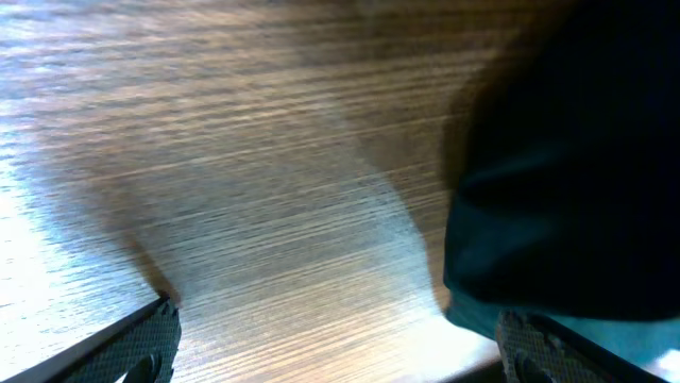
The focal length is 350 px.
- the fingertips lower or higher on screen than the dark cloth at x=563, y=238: lower
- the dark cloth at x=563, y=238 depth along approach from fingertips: 1.3 centimeters
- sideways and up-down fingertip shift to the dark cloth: right 6.6 centimeters / up 1.6 centimeters
